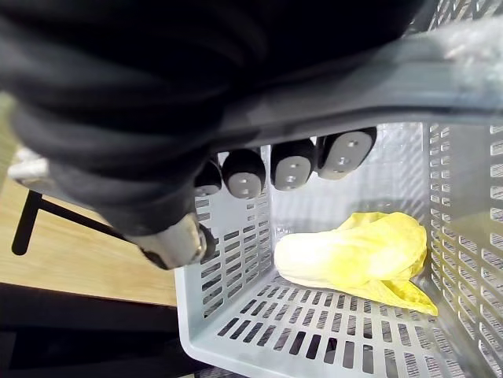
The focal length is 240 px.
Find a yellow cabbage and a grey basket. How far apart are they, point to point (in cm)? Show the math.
Yellow cabbage: at (358, 254), depth ≈ 29.4 cm
Grey basket: at (227, 244), depth ≈ 29.3 cm
Gap in the image plane ≈ 16.2 cm
Depth gap = 29.4 - 29.3 = 0.1 cm
Distance = sqrt(gap in the image plane^2 + depth gap^2) = sqrt(16.2^2 + 0.1^2) = 16.2 cm
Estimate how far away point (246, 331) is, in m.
0.255
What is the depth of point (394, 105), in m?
0.059
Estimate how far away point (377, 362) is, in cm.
20.1
